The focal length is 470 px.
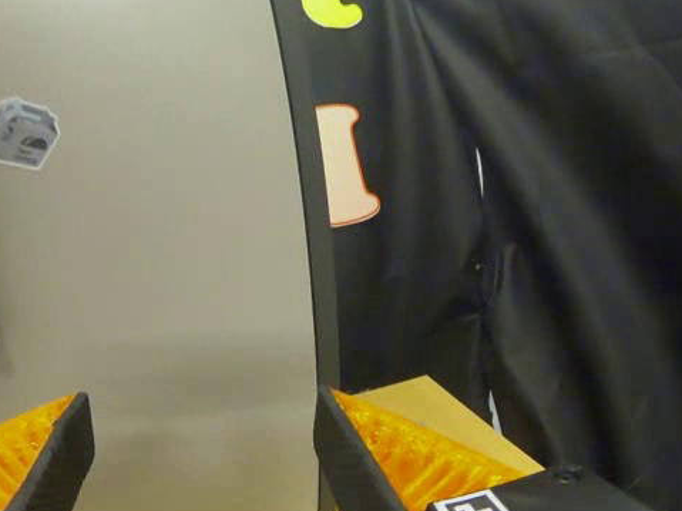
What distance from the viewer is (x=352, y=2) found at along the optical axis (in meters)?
1.079

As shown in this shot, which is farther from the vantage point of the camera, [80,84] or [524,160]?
[524,160]

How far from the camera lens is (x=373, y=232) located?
1.117 metres

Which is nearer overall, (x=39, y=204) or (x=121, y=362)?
(x=39, y=204)

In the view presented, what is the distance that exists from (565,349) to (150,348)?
3.006ft

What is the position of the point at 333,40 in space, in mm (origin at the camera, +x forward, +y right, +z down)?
(1036, 14, -605)

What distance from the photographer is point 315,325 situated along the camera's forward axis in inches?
12.14

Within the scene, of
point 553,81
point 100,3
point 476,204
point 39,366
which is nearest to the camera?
point 100,3

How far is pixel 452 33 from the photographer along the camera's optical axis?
1040mm

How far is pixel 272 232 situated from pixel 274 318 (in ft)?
0.209

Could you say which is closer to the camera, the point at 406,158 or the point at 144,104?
the point at 144,104

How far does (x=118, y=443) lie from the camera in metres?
0.260

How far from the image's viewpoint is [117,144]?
21.4 centimetres

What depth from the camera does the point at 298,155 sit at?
27.6cm

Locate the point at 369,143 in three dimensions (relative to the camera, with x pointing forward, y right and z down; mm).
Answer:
(1097, 80, -308)

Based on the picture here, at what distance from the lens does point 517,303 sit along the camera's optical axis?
1.046 meters

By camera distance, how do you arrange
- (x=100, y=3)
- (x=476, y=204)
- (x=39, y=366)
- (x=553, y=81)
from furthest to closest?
(x=476, y=204), (x=553, y=81), (x=39, y=366), (x=100, y=3)

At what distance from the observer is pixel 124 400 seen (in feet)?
0.830

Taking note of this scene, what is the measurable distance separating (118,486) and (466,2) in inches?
48.70

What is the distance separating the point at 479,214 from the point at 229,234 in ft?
3.103

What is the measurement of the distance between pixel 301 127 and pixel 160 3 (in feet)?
0.400

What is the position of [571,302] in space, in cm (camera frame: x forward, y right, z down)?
(87.7, 50.0, 12.0)

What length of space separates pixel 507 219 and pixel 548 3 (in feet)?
1.842
